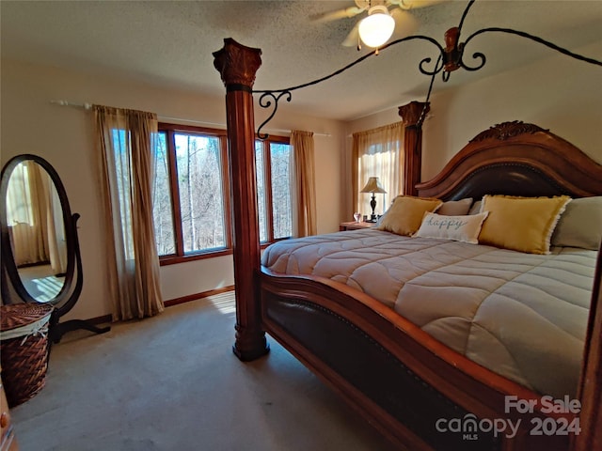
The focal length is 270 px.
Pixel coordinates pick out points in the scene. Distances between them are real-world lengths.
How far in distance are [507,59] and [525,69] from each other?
0.98ft

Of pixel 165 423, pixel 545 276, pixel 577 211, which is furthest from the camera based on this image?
pixel 577 211

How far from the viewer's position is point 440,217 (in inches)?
92.7

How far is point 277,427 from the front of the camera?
1509mm

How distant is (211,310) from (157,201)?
141cm

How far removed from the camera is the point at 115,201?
2803 mm

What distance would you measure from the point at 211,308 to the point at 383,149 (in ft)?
10.4

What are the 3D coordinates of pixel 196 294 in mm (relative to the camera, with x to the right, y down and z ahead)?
(-1334, 880, 3445)

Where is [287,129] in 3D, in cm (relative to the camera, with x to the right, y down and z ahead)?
(-20, -142, 400)

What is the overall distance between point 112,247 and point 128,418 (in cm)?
178

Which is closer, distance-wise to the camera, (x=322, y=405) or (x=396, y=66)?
(x=322, y=405)

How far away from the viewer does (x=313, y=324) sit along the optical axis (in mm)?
1637

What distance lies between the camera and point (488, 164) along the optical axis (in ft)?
8.77

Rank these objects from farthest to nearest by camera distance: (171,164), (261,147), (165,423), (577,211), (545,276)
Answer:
(261,147) → (171,164) → (577,211) → (165,423) → (545,276)

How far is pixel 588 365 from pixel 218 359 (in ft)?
7.15

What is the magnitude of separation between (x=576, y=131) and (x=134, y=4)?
356 cm

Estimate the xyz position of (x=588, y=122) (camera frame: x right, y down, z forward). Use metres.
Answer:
(2.46, -0.88, 2.32)

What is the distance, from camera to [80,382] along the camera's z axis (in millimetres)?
1926

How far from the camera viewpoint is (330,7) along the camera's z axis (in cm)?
173

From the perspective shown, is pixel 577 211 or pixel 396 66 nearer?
pixel 577 211

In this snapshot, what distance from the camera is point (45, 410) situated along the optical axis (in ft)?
5.51

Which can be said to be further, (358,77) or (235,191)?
(358,77)

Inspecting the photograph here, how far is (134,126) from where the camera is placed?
2.82m
